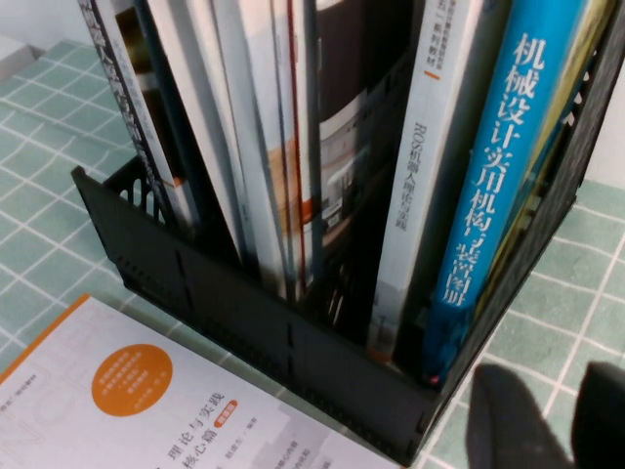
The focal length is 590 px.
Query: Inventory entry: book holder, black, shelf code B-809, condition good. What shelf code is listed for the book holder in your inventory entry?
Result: B-809
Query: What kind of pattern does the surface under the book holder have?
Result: A green grid with pale lines.
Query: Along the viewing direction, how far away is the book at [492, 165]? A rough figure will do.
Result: 22 centimeters
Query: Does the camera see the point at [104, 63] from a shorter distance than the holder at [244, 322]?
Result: yes
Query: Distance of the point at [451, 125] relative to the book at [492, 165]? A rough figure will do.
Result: 2 centimeters
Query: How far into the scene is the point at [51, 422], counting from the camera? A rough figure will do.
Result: 36 centimeters
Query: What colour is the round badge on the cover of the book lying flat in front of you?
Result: The round badge is orange.
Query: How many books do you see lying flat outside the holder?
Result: Just one.
